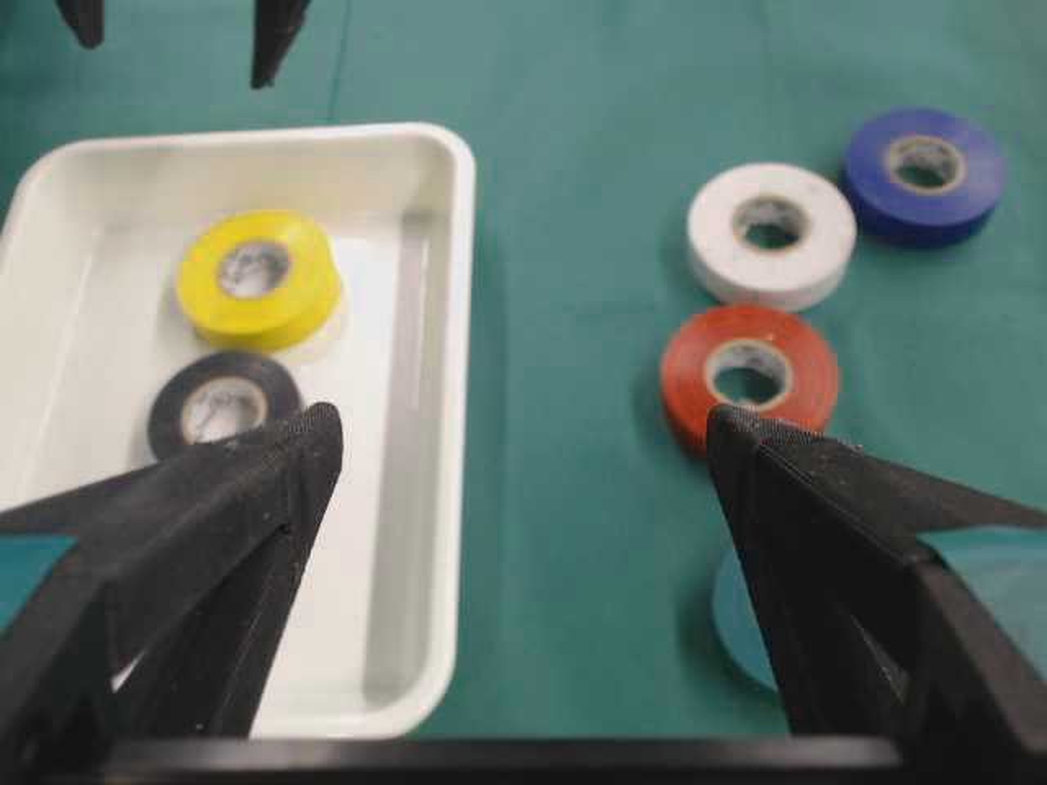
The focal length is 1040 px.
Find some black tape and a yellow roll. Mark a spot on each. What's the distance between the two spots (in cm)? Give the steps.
Black tape: at (246, 380), depth ≈ 45.8 cm
Yellow roll: at (259, 285), depth ≈ 49.0 cm
Difference across the image ≈ 4.5 cm
Depth difference = 49.0 - 45.8 = 3.2 cm
Total distance = sqrt(difference across the image^2 + depth difference^2) = sqrt(4.5^2 + 3.2^2) = 5.5 cm
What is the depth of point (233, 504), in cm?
11.8
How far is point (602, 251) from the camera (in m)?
0.505
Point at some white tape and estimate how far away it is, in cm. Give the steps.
Position in the image: (758, 205)
Edges: (689, 237), (854, 237)
Apparent size = 854 - 689 = 165 px
Physical size ≈ 7.5 cm
Depth = focal length * physical size / apparent size = 1040 * 7.5 / 165 = 47.3 cm
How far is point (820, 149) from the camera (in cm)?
52.8
